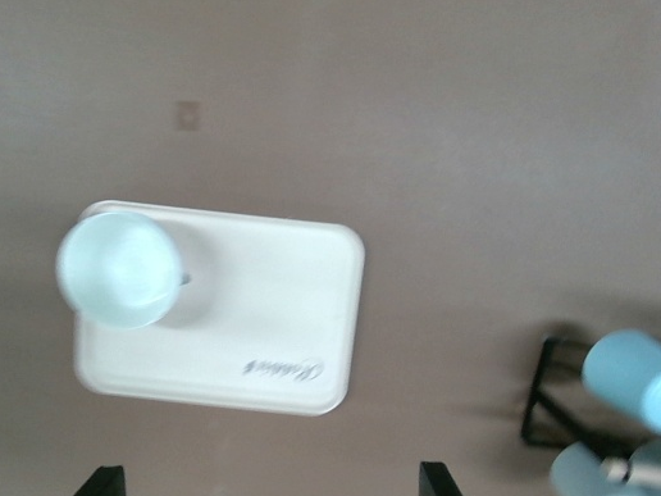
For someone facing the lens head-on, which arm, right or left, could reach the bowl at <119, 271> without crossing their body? right
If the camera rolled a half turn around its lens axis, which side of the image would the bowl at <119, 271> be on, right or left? right
